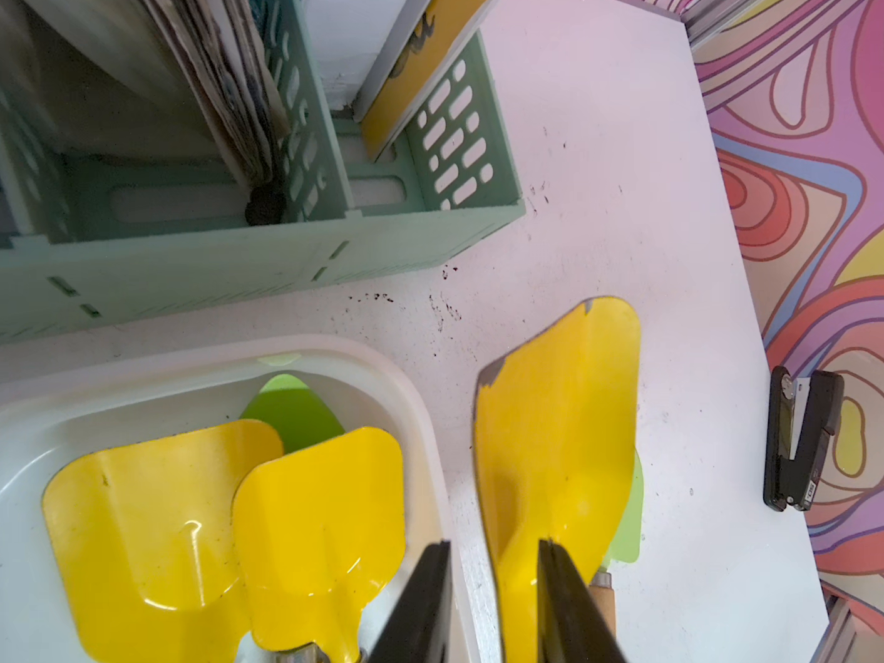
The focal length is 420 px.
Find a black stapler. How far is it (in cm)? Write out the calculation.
Pixel: (804, 403)
Endpoints: (793, 506), (808, 378)
Apparent size = √((808 - 793)² + (506 - 378)²) = 129 px
Physical size ≈ 13.6 cm
Distance = focal length · physical size / apparent size = 420 · 13.6 / 129 = 44.3 cm
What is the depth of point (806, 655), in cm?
46.9
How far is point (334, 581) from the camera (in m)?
0.192
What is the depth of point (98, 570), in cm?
15.3
